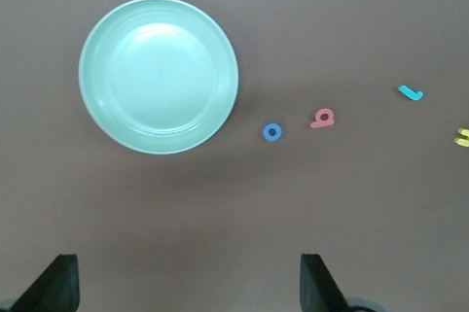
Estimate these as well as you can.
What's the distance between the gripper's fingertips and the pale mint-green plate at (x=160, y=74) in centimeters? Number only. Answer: 35.2
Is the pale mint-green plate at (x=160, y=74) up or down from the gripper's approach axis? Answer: up
